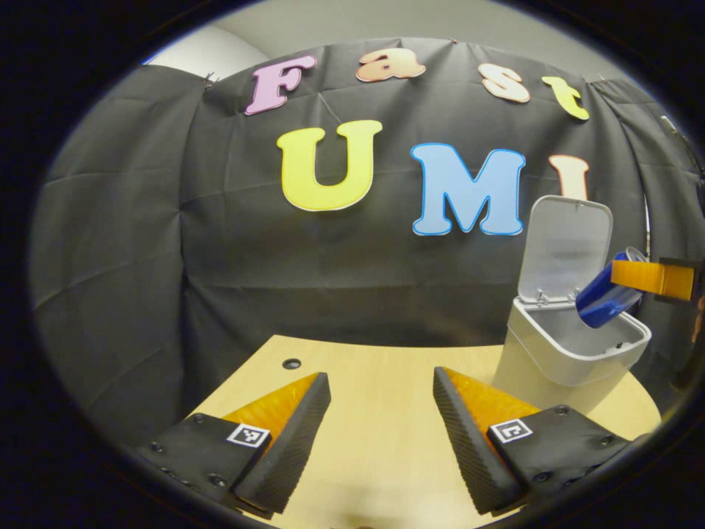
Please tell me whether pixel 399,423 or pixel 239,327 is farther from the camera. pixel 239,327
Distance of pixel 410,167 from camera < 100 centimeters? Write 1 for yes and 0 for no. 1
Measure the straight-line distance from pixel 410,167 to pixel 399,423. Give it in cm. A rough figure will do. 83
